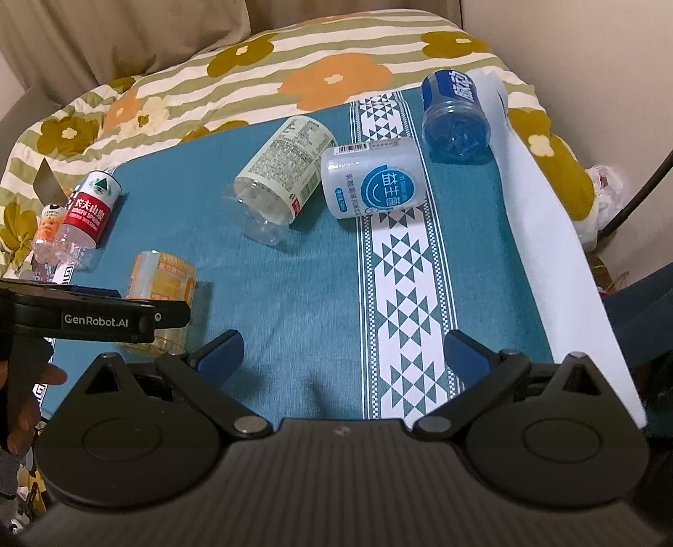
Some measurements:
Check: pixel (316, 48) nearer than 0.5 m to camera?
(a) Yes
(b) No
(b)

Give me the range from the camera to pixel (219, 250).
(a) 0.067 m
(b) 0.137 m
(c) 0.279 m
(d) 0.033 m
(c)

Is pixel (409, 261) out past 0.12 m from the camera?
(a) No
(b) Yes
(b)

How far do you reckon pixel (316, 48) is from pixel (346, 247)?
(a) 0.502 m
(b) 0.849 m
(c) 0.297 m
(d) 1.437 m
(b)

